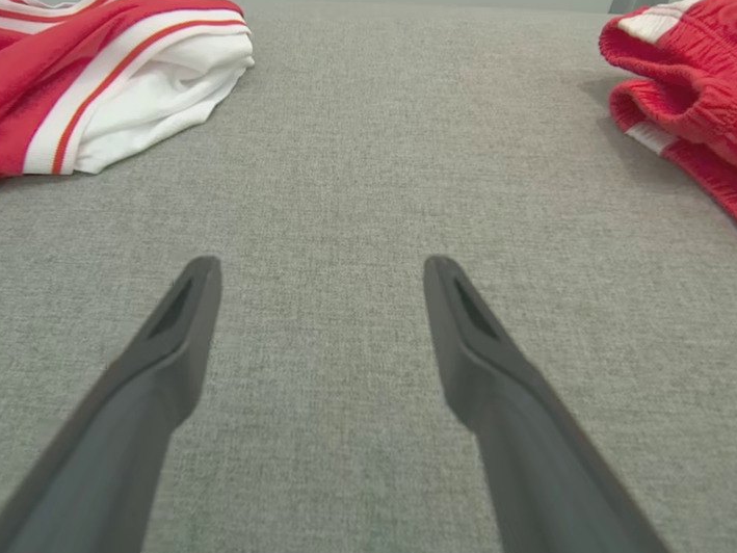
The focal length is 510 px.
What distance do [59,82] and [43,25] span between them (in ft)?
0.124

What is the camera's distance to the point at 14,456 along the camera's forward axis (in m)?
0.141

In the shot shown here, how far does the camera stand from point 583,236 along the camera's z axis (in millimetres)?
211

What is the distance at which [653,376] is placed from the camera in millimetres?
176

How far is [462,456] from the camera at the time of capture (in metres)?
0.155

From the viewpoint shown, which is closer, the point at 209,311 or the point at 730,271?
the point at 209,311

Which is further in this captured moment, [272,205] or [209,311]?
[272,205]

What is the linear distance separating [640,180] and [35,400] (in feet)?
0.830

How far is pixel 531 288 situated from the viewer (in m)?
0.192

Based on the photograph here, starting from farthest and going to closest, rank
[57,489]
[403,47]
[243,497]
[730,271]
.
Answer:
[403,47], [730,271], [243,497], [57,489]

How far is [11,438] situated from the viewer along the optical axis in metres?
0.144

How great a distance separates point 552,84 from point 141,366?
279 mm

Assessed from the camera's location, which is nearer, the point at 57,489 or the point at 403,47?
the point at 57,489

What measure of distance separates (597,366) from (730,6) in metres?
0.183

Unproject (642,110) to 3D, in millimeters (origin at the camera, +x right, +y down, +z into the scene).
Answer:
(119, -72, 230)

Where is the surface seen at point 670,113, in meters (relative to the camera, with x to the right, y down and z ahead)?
(0.126, -0.068, 0.222)

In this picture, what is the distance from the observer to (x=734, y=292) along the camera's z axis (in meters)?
0.199

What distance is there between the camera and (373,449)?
0.154 meters

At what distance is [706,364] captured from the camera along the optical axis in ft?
0.590

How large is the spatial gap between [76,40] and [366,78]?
0.149 meters

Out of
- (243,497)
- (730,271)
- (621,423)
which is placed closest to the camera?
(243,497)

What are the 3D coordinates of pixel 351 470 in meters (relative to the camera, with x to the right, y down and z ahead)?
(-0.005, 0.056, 0.150)

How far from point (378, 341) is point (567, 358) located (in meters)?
0.061
